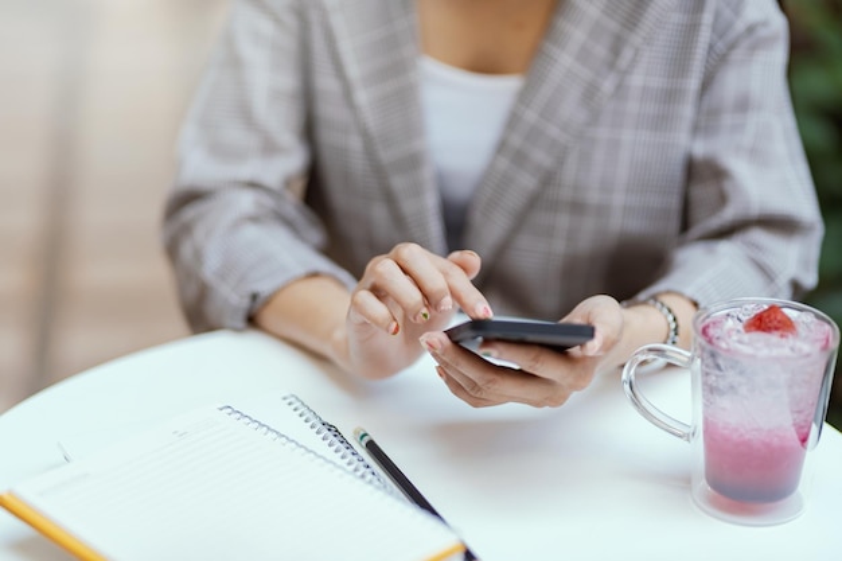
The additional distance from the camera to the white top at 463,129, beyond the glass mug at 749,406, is 49 cm.
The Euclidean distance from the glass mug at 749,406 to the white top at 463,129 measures 57 cm.
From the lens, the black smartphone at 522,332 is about 120 cm away.
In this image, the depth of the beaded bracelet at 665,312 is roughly 147 cm.
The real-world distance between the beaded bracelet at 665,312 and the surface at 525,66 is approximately 32 cm.
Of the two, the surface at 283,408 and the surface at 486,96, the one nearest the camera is the surface at 283,408.
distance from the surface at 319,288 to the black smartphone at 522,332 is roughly 38 cm
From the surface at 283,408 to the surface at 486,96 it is 46 cm.
